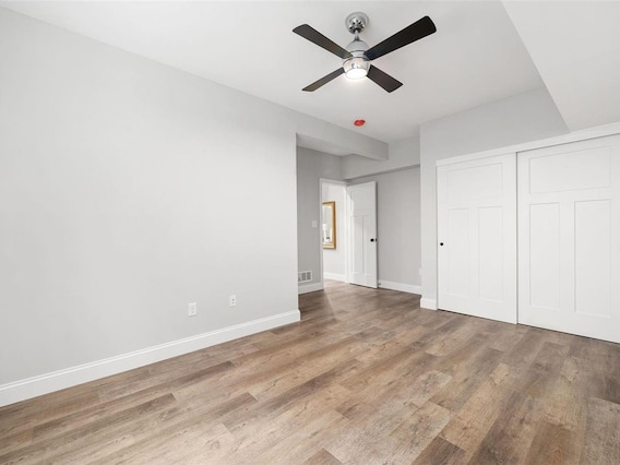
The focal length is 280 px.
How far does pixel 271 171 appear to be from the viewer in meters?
3.39

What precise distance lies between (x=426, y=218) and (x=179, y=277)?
3.31 metres

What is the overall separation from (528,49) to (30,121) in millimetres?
3318

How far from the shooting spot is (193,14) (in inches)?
79.5

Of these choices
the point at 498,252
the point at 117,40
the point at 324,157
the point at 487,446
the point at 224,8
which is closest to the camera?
the point at 487,446

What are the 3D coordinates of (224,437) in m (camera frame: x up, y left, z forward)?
(-1.16, 0.49, 1.61)

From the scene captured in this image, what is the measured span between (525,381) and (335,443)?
1583 millimetres

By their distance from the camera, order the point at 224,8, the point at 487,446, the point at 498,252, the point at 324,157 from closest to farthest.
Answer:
the point at 487,446
the point at 224,8
the point at 498,252
the point at 324,157

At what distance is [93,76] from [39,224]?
1.23 metres

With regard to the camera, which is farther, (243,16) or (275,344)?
(275,344)

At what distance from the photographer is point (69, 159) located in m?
2.18

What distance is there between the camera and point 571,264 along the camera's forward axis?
2.94 meters

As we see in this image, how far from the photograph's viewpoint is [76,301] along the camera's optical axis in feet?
7.22

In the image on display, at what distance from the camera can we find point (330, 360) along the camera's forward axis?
249cm

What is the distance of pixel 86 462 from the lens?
146cm

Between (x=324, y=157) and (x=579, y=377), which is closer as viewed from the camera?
(x=579, y=377)

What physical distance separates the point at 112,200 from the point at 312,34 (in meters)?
2.00

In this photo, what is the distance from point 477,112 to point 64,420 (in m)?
4.86

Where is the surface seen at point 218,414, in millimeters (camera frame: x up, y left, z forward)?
(-1166, 582, 1818)

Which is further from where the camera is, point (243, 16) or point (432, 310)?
point (432, 310)

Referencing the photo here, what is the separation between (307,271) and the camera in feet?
17.1

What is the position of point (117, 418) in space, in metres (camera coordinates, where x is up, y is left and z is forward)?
(-1.17, 1.21, 1.80)

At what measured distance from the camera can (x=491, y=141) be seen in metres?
3.44
